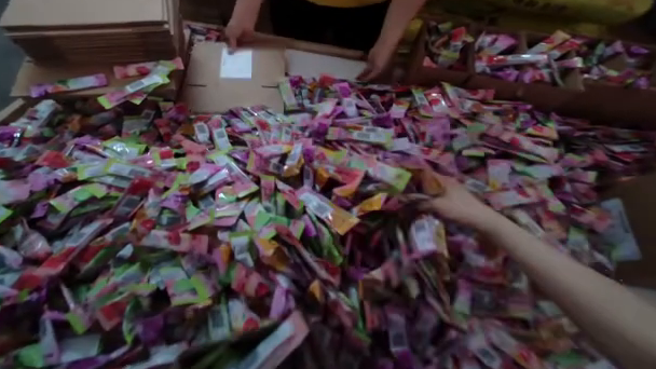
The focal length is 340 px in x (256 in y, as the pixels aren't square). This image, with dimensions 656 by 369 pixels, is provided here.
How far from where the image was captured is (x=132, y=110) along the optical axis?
2.028 feet

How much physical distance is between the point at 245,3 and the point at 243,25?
0.224 ft

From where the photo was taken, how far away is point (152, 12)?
471 millimetres

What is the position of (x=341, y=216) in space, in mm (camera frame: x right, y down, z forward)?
(15, 49, 461)

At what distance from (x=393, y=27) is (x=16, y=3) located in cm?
70.5

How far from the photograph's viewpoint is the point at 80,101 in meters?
0.63

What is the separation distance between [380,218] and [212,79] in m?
0.57

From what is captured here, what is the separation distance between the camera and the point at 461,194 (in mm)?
488

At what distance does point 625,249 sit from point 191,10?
1960 millimetres

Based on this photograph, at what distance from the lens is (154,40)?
49.4 cm

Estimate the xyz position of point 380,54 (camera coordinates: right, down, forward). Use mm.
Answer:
(123, -386, 708)

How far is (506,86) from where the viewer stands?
2.271 ft

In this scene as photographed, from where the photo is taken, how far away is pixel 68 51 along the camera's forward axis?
0.47m

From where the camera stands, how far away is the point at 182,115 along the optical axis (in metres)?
0.65

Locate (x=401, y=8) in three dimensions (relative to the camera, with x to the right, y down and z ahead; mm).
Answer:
(165, -496, 643)

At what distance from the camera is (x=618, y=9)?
125.2cm

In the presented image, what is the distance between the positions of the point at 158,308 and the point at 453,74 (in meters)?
0.72
